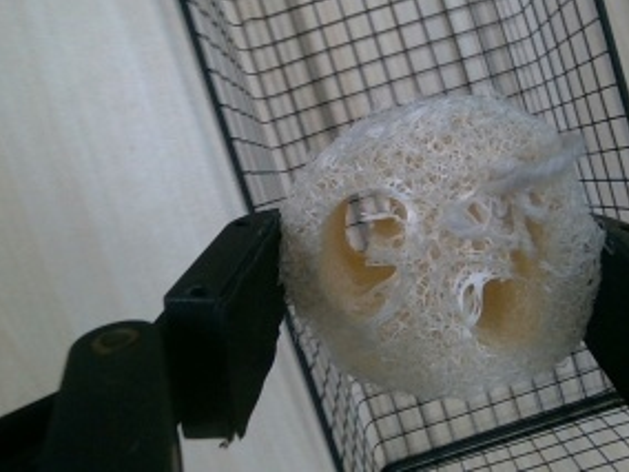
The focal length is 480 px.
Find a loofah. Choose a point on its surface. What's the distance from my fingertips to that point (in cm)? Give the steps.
Where the fingertips would meet: pixel (418, 233), depth ≈ 11.2 cm
Loofah: pixel (444, 233), depth ≈ 7.5 cm
Ahead = object depth − fingertip depth = 7.5 − 11.2 = -3.7 cm
Right of the fingertips ≈ 0.1 cm
Down from the fingertips ≈ -0.2 cm
Total distance = √(ahead² + right² + down²) = √((-3.7)² + 0.1² + (-0.2)²) = 3.7 cm
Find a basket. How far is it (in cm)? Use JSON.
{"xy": [351, 27], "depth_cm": 24.9}
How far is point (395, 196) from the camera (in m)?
0.074
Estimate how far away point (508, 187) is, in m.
0.071
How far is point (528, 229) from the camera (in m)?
0.074
